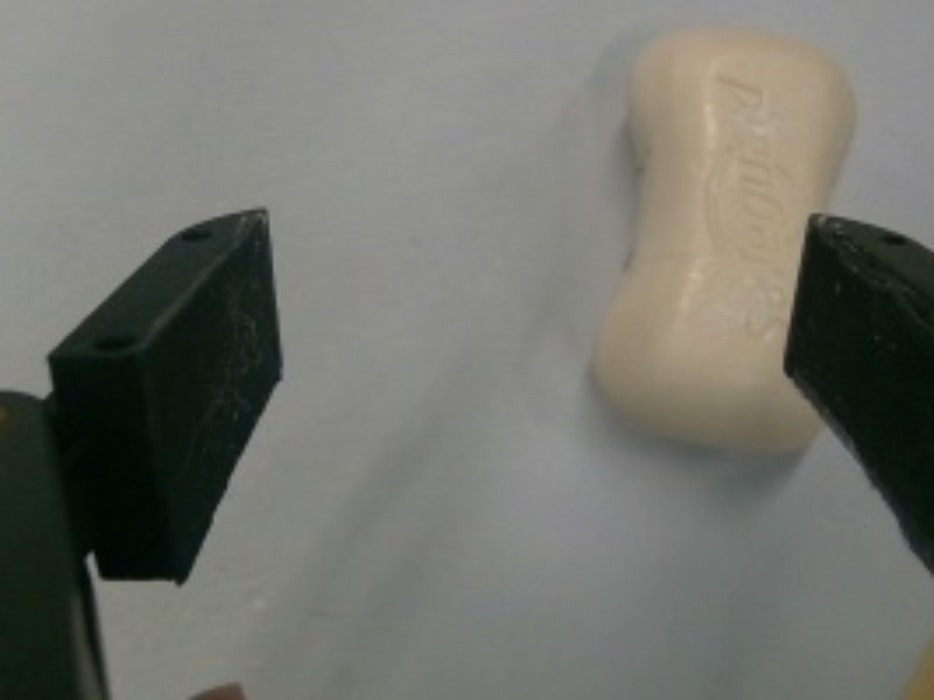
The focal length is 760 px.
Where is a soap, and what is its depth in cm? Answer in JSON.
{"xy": [739, 96], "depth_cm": 16.1}
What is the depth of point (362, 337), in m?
0.177
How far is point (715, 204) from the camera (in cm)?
15.6
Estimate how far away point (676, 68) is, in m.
0.166
